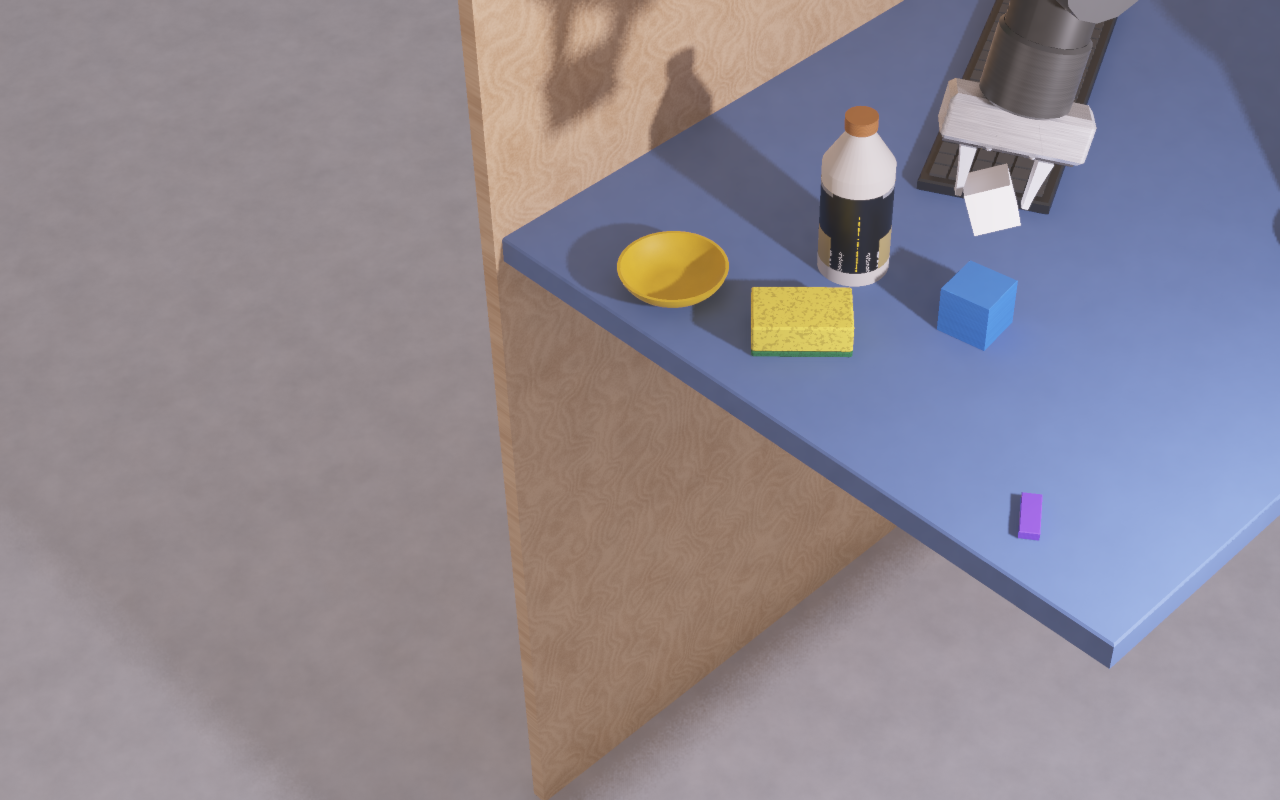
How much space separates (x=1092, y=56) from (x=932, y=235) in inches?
13.32

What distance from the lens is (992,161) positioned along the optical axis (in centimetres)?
202.2

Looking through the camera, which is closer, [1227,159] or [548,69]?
[548,69]

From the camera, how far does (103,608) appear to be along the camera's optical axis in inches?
111.64

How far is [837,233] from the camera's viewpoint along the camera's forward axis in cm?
187.7

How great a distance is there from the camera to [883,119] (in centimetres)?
210.5

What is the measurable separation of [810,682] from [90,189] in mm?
1607

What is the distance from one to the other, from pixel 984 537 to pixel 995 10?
0.77 m

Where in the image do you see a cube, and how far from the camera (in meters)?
(977, 305), 1.815 meters

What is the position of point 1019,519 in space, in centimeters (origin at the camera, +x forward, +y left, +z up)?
(168.3, -31.0, -9.8)

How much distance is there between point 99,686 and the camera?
107.67 inches

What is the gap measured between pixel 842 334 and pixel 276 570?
1296 mm

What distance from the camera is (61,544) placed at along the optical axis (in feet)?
9.60

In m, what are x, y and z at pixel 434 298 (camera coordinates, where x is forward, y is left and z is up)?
(3.304, 0.329, 0.163)

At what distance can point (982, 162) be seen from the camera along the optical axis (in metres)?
2.02

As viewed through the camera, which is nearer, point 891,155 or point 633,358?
point 891,155

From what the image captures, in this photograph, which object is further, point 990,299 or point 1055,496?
point 990,299

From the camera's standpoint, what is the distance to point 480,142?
6.224 feet

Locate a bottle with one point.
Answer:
(856, 203)
